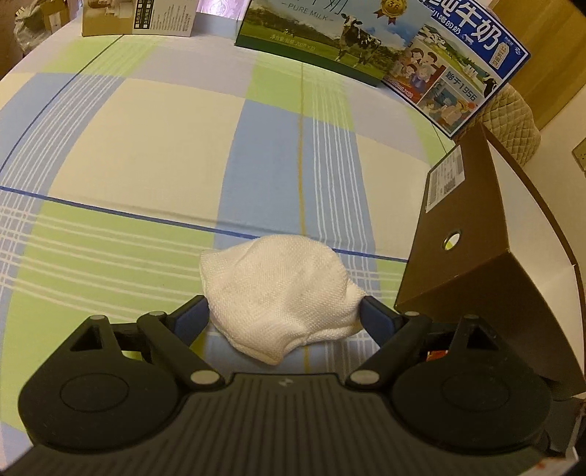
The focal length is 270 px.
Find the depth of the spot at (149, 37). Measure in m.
around 0.288 m
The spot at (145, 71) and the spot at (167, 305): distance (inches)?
around 10.7 in
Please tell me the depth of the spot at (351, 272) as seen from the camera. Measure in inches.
around 8.9 in
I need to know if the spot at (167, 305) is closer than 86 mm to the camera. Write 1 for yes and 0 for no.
0
